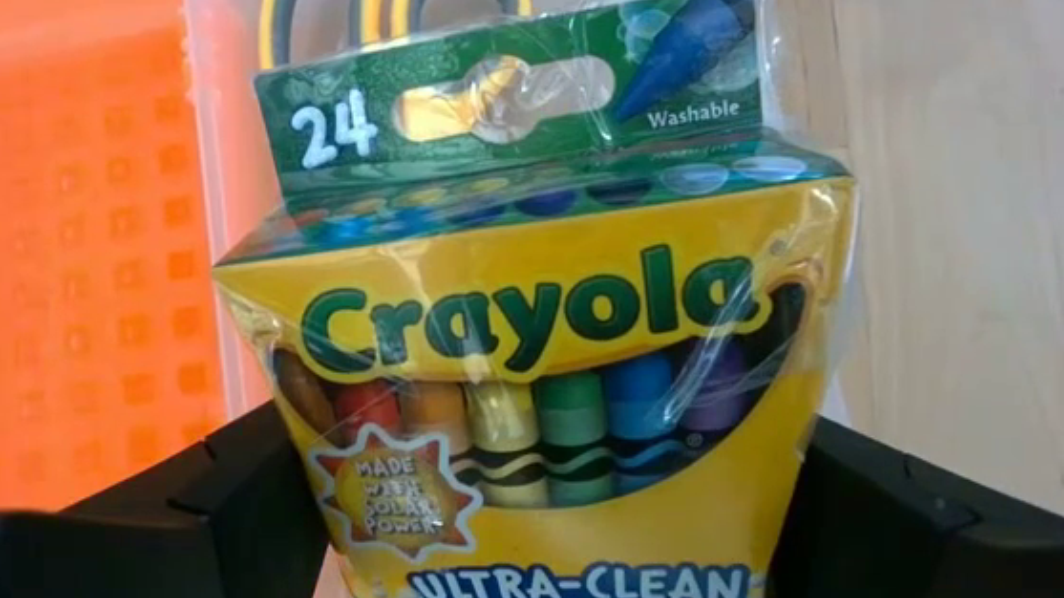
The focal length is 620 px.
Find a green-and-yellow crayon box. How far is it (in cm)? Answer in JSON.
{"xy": [533, 293], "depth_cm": 6.6}
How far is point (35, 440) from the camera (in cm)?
18.4
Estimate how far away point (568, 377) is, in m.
0.068
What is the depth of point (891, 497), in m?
0.064
